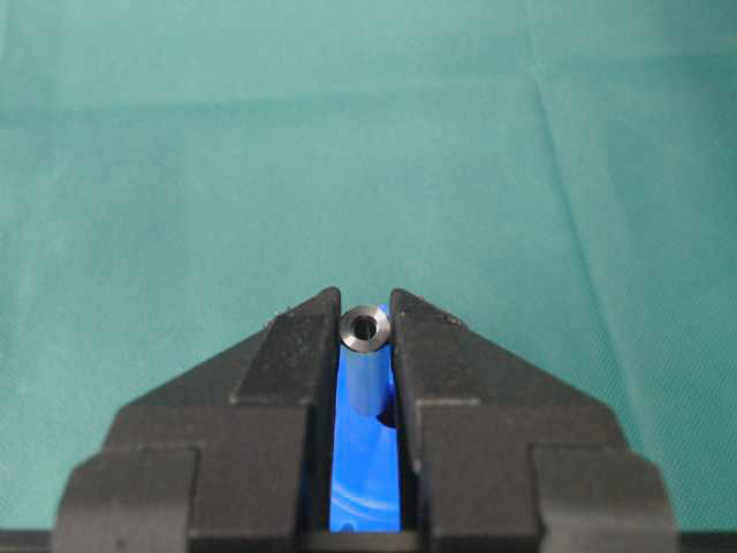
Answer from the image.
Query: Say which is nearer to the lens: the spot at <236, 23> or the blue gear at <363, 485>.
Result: The blue gear at <363, 485>
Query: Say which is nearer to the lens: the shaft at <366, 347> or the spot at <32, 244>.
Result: The shaft at <366, 347>
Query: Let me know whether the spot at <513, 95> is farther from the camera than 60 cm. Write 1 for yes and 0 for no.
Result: 0
